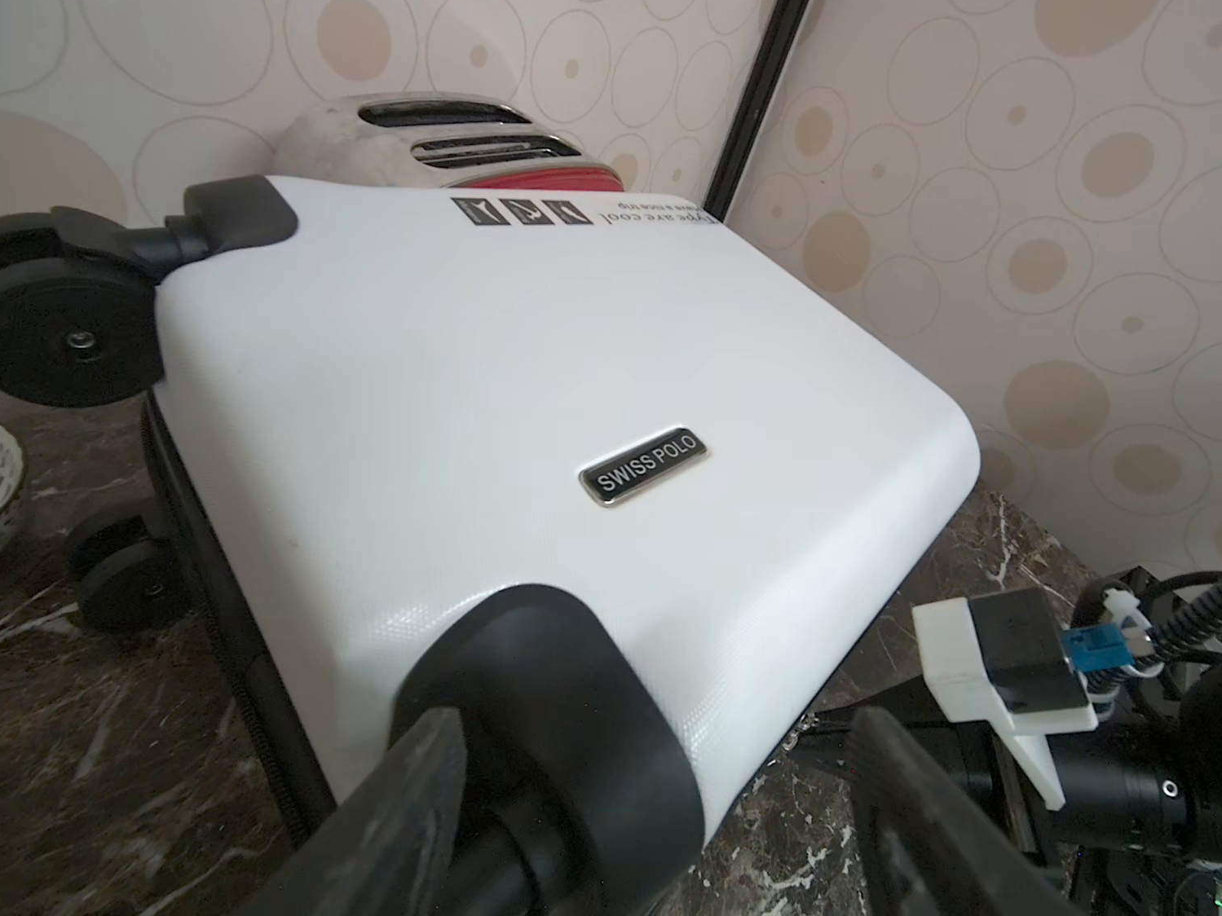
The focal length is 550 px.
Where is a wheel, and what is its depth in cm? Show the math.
Location: (55, 319)
Endpoints: (52, 258), (66, 407)
Size in pixels = sqrt((66 - 52)^2 + (407 - 258)^2) = 150 px
Physical size: about 5.1 cm
Depth = focal length * physical size / size in pixels = 550 * 5.1 / 150 = 18.7 cm
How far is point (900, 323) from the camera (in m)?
0.77
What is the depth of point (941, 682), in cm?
19.3
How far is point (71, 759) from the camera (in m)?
0.26
